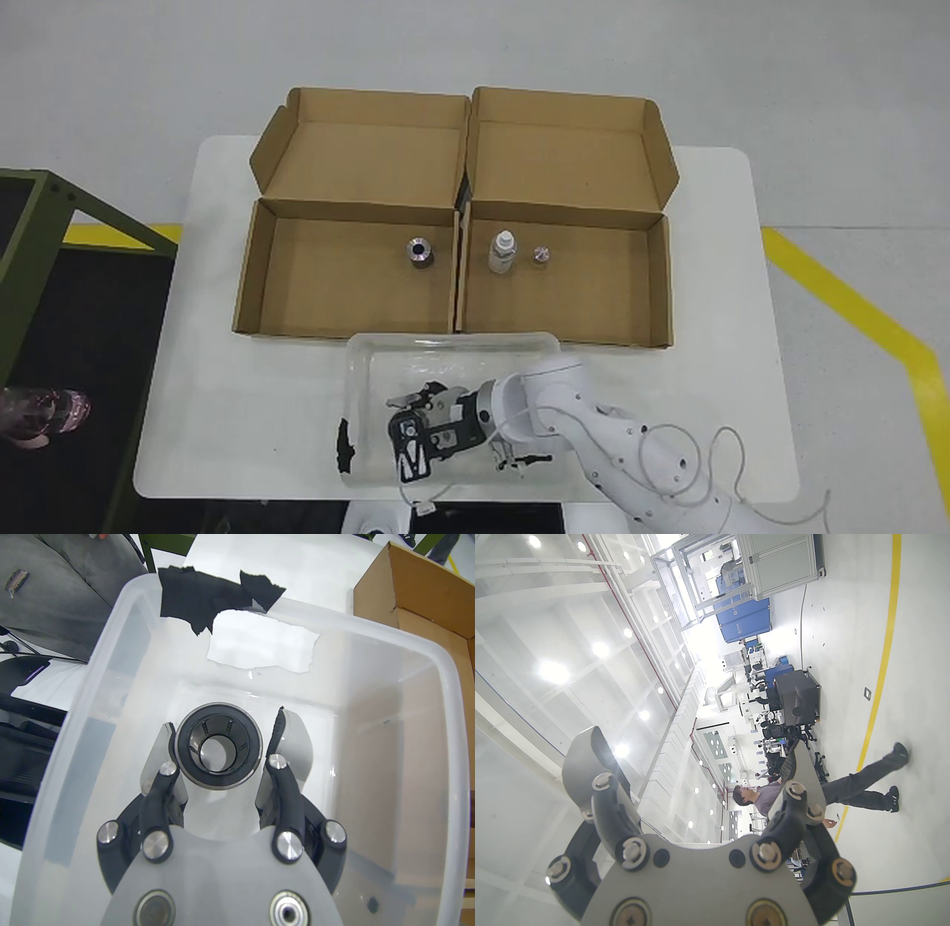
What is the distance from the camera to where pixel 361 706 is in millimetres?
160

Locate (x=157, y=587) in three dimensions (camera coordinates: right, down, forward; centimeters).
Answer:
(-4.2, -7.7, 9.6)

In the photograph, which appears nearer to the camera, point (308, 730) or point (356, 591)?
point (308, 730)

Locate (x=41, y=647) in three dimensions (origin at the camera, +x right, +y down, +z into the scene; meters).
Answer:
(-0.477, -0.189, 0.407)

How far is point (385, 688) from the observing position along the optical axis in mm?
133

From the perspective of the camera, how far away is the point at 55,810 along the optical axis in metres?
0.07

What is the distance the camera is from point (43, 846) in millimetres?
64

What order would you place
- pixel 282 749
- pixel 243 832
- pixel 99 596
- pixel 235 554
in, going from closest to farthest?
1. pixel 282 749
2. pixel 243 832
3. pixel 235 554
4. pixel 99 596

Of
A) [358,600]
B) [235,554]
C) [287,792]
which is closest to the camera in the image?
[287,792]

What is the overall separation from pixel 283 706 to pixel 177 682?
0.12 meters

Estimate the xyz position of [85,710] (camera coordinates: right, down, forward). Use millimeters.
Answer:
(-67, -6, 78)

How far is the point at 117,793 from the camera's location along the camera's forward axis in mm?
158

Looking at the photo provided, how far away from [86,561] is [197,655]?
46.5 cm

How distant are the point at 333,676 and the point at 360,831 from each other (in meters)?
0.12

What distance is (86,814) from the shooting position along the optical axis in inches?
5.98

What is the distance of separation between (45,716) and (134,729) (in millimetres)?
484

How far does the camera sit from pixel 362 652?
111 mm

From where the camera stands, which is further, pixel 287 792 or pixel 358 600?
pixel 358 600

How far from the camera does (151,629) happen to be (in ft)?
0.40

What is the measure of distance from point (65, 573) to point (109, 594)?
92 mm

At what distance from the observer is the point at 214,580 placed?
92 mm

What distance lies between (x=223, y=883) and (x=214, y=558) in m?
0.34

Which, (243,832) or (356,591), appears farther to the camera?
(356,591)
